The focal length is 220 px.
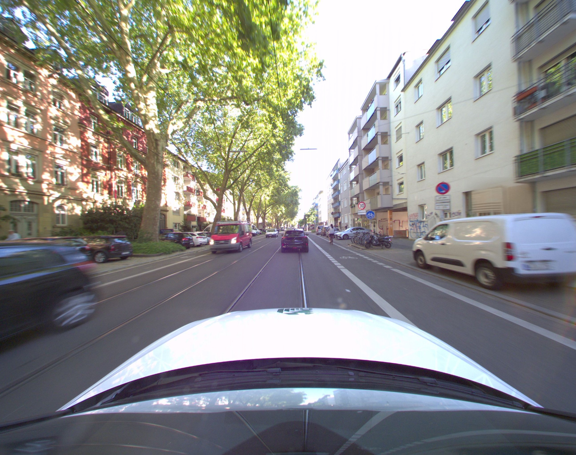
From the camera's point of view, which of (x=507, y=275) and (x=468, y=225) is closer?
(x=507, y=275)

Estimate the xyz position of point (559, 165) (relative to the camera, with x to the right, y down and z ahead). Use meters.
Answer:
(10.21, -2.31, 8.24)

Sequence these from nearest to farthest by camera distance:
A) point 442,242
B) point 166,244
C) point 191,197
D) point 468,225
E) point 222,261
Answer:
1. point 468,225
2. point 442,242
3. point 222,261
4. point 166,244
5. point 191,197

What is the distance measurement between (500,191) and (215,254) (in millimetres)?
16572

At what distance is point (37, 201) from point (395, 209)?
3284cm

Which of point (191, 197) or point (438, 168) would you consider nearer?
point (438, 168)

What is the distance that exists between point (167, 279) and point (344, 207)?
4397 centimetres

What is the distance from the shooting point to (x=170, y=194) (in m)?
36.5

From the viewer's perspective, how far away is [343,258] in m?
10.7

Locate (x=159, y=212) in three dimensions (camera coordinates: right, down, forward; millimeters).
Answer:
(-9548, -1007, 15532)

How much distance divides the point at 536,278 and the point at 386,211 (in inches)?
962

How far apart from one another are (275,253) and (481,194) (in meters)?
12.9

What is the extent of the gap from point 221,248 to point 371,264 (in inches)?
366

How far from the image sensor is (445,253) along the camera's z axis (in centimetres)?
667

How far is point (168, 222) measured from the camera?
35849 millimetres

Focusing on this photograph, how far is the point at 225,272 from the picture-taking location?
7.50 meters

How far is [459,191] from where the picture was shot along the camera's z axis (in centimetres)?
1398

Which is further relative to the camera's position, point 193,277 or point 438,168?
point 438,168

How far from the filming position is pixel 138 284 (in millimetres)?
6162

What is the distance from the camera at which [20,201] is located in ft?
53.4

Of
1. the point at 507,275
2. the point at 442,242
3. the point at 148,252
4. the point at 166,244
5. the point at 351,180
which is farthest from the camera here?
the point at 351,180

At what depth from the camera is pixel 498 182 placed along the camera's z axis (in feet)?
37.1

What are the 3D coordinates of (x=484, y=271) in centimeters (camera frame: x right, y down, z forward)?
(480, 110, 536)
